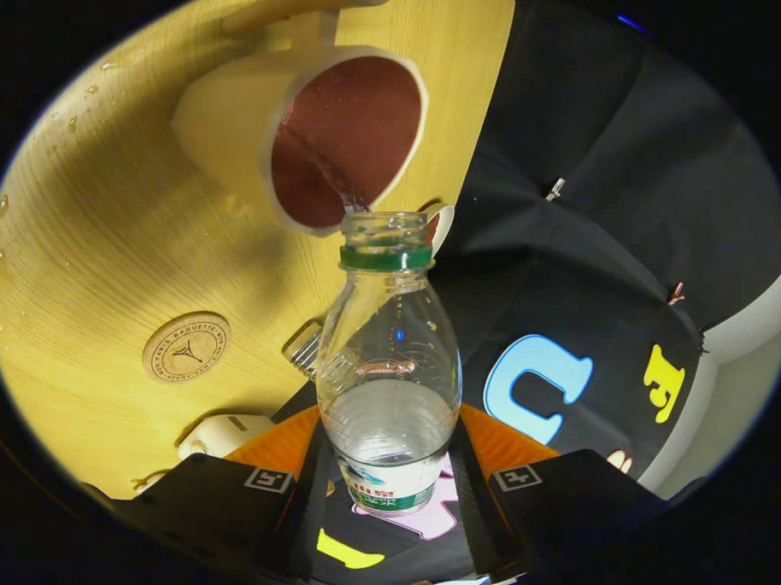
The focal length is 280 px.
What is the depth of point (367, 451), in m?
0.10
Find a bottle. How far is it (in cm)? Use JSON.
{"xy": [387, 357], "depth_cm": 9.2}
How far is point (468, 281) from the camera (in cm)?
75.4
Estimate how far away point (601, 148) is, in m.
0.61
